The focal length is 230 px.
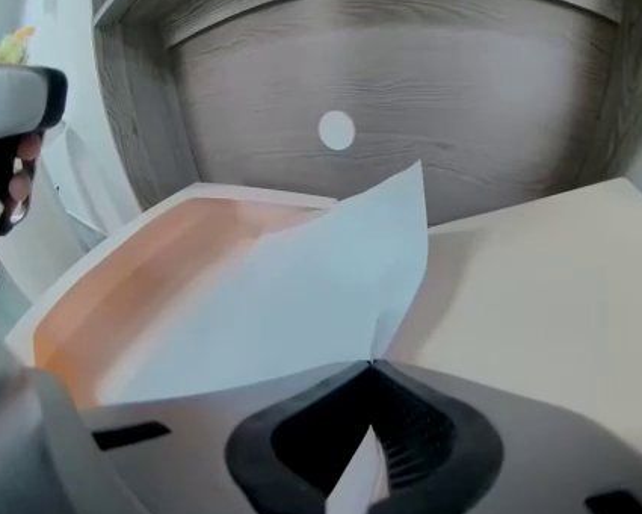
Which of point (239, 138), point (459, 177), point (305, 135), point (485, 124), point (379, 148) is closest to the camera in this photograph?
point (485, 124)

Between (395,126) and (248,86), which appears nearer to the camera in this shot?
(395,126)

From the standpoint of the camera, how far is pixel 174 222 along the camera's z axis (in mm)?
263

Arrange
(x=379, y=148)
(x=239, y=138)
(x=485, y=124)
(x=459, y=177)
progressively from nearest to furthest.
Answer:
(x=485, y=124)
(x=459, y=177)
(x=379, y=148)
(x=239, y=138)

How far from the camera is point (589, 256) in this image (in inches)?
3.08

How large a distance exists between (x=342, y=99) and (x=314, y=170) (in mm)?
105

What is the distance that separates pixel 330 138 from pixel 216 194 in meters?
0.16

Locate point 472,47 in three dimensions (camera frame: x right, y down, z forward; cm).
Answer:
(13.1, -20.5, 13.8)

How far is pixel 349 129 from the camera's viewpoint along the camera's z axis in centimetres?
25.6

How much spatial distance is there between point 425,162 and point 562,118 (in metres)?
0.16

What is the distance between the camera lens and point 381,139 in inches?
9.67

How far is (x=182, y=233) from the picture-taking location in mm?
272

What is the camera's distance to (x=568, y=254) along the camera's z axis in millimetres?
91

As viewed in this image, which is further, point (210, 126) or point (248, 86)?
point (210, 126)

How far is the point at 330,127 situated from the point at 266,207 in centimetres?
12.7

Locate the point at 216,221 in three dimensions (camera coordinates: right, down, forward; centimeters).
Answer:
(-13.6, -4.5, 29.4)

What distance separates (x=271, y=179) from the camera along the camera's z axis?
1.185 ft

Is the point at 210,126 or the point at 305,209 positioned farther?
the point at 210,126

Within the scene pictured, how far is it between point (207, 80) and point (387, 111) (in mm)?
289

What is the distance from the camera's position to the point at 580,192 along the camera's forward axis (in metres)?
0.10

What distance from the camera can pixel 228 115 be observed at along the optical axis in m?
0.32

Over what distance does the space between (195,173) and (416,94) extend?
422mm

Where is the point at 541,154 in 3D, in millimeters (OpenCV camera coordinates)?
(230, -113, 158)
